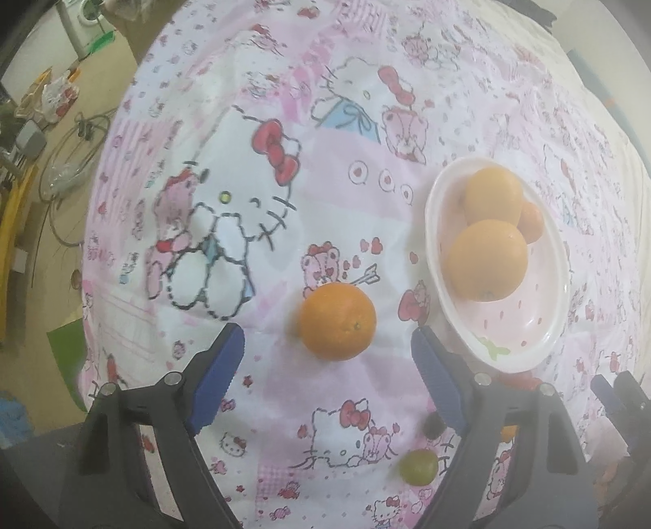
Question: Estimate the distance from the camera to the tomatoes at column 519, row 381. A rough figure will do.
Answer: The tomatoes at column 519, row 381 sit 6 inches from the camera.

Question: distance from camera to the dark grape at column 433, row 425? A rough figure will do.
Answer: The camera's distance to the dark grape at column 433, row 425 comes out to 6 inches.

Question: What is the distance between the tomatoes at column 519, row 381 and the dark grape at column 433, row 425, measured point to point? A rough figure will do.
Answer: The real-world distance between the tomatoes at column 519, row 381 and the dark grape at column 433, row 425 is approximately 3 inches.

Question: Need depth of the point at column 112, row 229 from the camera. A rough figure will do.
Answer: From the lens, the point at column 112, row 229 is about 6 inches away.

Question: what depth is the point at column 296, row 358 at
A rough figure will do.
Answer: The depth of the point at column 296, row 358 is 5 inches.

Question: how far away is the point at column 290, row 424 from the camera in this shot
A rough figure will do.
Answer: The point at column 290, row 424 has a depth from the camera of 5 inches.

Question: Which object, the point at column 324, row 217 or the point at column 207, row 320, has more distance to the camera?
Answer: In this photo, of the point at column 324, row 217 and the point at column 207, row 320, the more distant one is the point at column 324, row 217.

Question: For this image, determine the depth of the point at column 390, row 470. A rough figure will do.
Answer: The point at column 390, row 470 has a depth from the camera of 5 inches.

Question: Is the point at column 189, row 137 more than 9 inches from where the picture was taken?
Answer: no

